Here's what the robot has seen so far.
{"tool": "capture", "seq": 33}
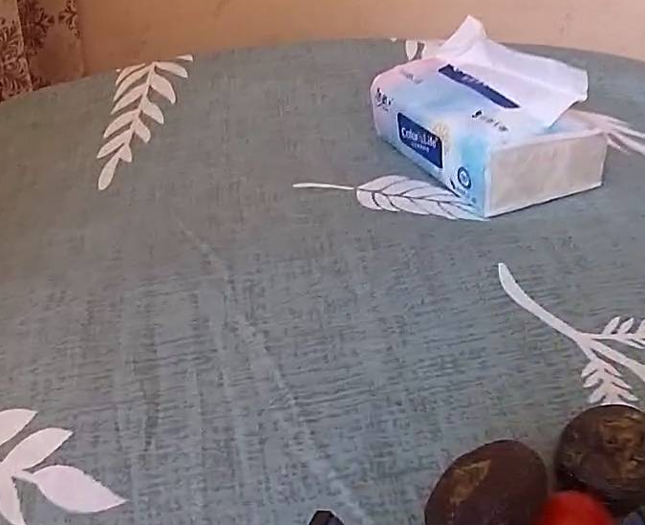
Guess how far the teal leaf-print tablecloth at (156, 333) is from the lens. 25.3 cm
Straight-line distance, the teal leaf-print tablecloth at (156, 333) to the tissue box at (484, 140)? 18.2 cm
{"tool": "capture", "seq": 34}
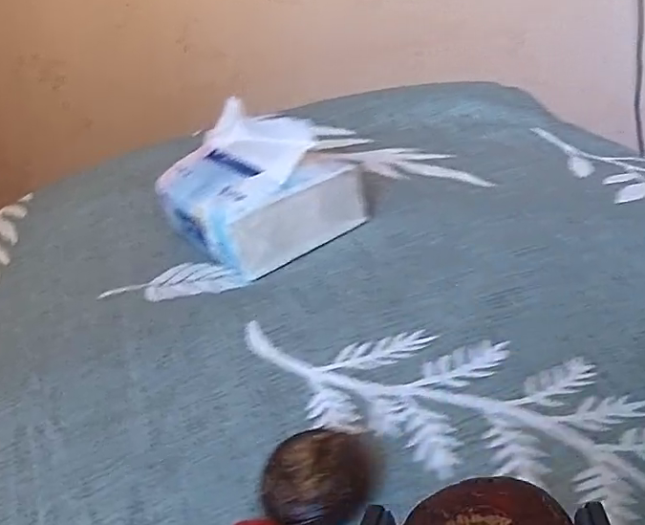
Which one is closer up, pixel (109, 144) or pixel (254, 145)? Pixel (254, 145)
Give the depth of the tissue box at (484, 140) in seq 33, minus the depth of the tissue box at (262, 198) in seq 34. -4.7 cm
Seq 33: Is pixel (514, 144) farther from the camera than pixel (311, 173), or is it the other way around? Pixel (311, 173)
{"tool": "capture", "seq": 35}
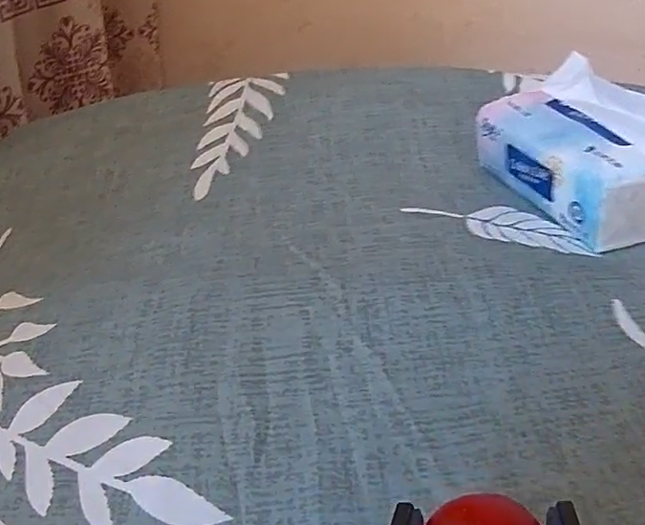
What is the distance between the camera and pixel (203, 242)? 32.1 cm
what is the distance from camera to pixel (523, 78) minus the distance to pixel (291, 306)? 19.6 cm
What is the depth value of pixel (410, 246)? 30.0 cm
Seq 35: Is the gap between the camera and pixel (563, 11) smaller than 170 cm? Yes
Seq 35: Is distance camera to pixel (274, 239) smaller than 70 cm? Yes
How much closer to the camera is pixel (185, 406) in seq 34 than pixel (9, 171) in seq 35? 16.8 cm
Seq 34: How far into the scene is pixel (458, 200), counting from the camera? 38.3 cm
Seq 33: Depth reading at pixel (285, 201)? 32.7 cm
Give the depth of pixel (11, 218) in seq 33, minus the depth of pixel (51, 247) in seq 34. -10.1 cm
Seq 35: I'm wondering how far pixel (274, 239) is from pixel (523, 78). 28.0 cm
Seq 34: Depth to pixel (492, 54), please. 119.8 cm
